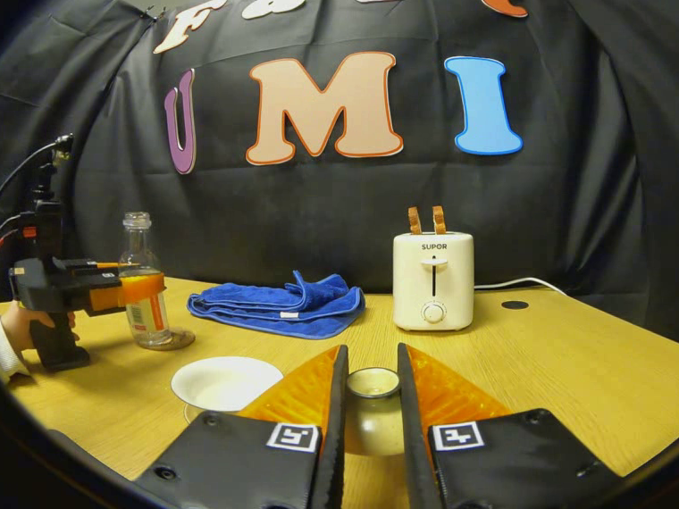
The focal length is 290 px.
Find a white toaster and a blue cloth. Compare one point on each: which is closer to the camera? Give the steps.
White toaster: at (432, 265), depth ≈ 40.4 cm
Blue cloth: at (305, 310), depth ≈ 49.8 cm
Comparison: 40.4 < 49.8
Closer: white toaster
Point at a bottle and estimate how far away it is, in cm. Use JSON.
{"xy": [138, 263], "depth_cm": 27.7}
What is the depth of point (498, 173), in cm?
62.2
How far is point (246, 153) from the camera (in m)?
0.662
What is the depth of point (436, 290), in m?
0.408
